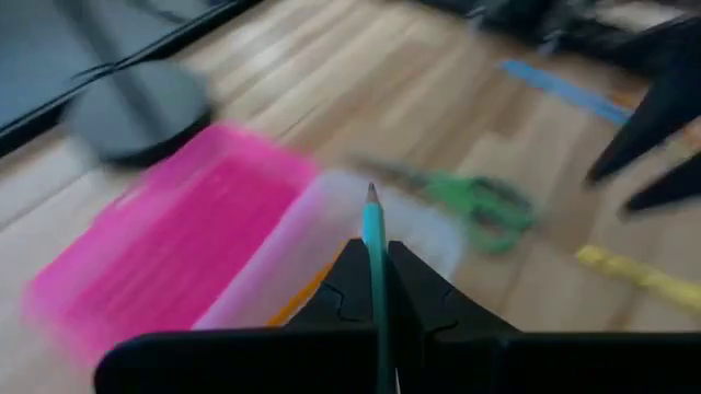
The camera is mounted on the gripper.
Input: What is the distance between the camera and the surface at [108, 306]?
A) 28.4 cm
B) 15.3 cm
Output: A
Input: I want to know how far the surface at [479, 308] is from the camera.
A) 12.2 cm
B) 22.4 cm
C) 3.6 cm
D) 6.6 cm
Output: D
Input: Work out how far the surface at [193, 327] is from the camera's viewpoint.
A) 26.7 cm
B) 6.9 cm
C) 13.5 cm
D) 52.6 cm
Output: A
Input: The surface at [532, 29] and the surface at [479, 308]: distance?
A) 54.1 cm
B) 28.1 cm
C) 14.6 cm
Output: A
